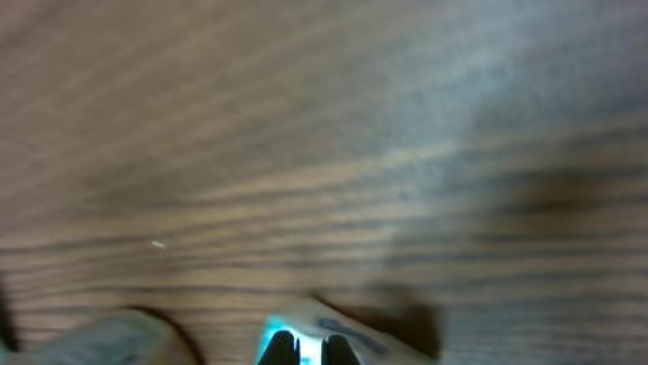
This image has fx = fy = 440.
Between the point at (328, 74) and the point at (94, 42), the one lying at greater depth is the point at (94, 42).
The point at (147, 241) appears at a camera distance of 18.3 centimeters.
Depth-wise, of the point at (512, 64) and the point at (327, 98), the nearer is the point at (512, 64).
